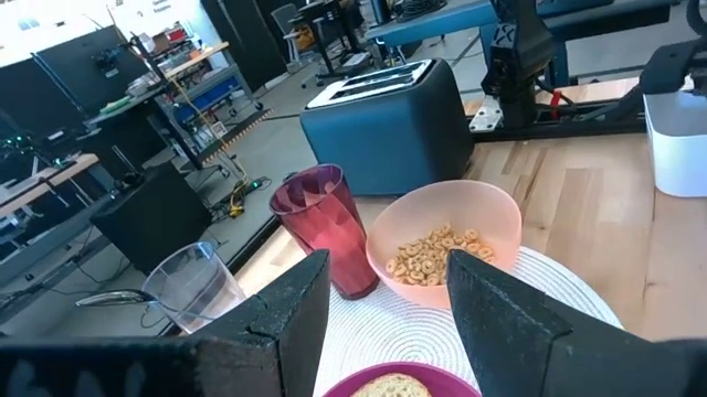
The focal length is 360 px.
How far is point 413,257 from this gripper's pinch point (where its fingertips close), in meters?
0.335

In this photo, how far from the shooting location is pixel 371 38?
3.634 ft

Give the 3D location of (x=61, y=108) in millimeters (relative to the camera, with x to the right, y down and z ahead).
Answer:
(-2488, -786, 2979)

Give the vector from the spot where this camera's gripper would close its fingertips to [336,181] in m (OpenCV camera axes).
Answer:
(-0.034, -0.043, 0.310)

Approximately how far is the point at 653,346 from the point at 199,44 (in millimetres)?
5557

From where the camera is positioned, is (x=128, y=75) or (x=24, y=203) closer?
(x=24, y=203)

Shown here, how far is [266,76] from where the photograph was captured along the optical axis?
18.430 ft

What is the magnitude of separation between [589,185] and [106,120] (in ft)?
11.709

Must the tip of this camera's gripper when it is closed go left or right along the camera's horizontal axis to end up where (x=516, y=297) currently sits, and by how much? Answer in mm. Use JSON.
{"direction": "right", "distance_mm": 23}

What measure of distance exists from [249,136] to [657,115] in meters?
4.435

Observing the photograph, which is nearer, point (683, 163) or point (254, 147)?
point (683, 163)

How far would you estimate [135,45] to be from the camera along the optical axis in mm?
2983

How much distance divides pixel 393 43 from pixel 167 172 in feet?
7.067

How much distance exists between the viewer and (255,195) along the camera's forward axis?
9.830 ft

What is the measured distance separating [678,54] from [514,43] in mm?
191

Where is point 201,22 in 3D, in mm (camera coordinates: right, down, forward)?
(-2129, -2464, 4867)

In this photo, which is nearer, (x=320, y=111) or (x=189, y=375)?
(x=189, y=375)

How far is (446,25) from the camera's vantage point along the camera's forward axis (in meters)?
0.953

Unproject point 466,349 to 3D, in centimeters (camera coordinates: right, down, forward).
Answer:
(2.8, 3.8, 9.1)

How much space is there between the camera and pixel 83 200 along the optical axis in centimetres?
277.1

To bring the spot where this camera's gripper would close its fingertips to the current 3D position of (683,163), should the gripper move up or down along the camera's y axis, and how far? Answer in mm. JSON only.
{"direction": "up", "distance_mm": 59}

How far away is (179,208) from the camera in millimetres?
2655

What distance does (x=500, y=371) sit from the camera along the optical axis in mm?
74

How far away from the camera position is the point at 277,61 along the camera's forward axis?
225.57 inches

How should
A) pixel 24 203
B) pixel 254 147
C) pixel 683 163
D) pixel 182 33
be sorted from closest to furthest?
pixel 683 163, pixel 24 203, pixel 254 147, pixel 182 33

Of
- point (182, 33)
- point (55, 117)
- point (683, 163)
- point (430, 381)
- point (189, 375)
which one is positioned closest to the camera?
point (189, 375)

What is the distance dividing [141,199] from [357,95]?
2.343 meters
